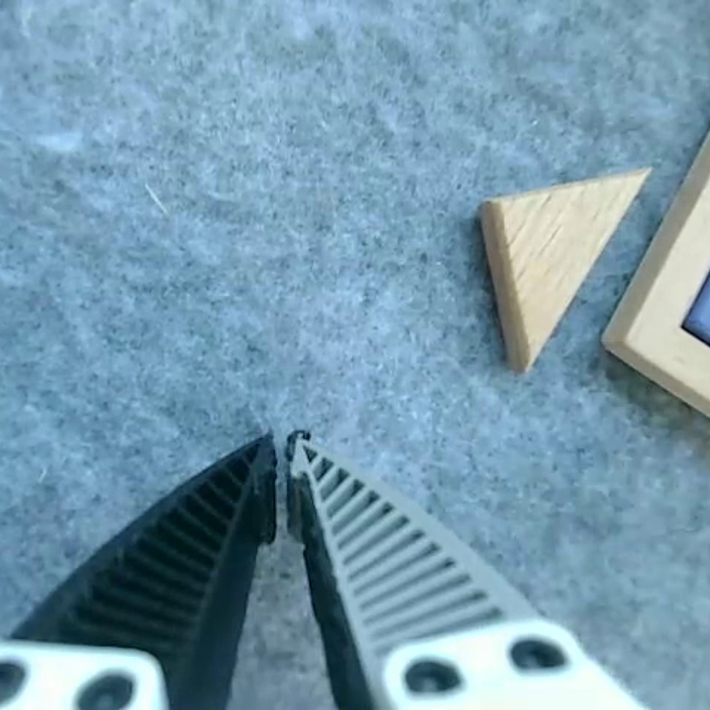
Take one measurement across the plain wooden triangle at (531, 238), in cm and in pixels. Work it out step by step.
Real span ≈ 2.4 cm
Edge pixels: (481, 208), (587, 273)
Span in the image = √((587 − 481)² + (273 − 208)²) = 124 px
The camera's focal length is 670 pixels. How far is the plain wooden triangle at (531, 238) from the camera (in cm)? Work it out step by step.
Depth = focal length × real span / span in the image = 670 × 2.4 / 124 = 13.0 cm
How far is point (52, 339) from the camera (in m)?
0.12
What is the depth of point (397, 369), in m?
0.13
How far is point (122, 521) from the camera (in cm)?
12.4
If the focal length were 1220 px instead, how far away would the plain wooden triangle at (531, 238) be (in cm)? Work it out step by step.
Depth = focal length × real span / span in the image = 1220 × 2.4 / 124 = 23.6 cm
